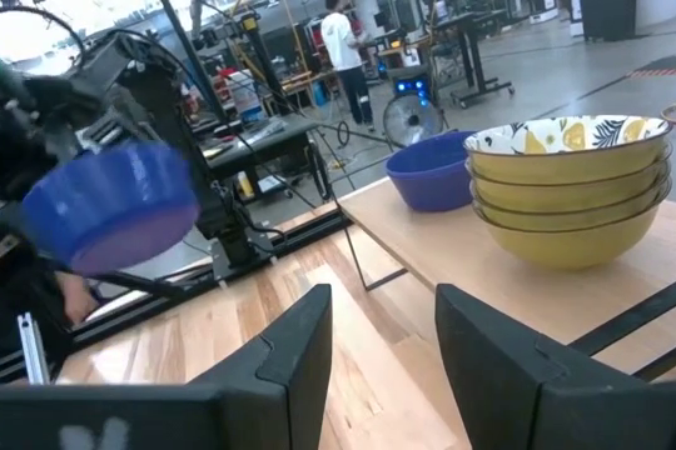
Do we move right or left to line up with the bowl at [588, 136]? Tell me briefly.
The bowl at [588, 136] lies to the gripper's right.
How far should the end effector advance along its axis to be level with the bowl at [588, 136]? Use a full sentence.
For the fingertips to be even with the bowl at [588, 136], the arm must advance 20.1 cm.
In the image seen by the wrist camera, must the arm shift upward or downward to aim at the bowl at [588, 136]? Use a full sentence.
In this camera frame, the fingers aim at the bowl at [588, 136] once they move up.
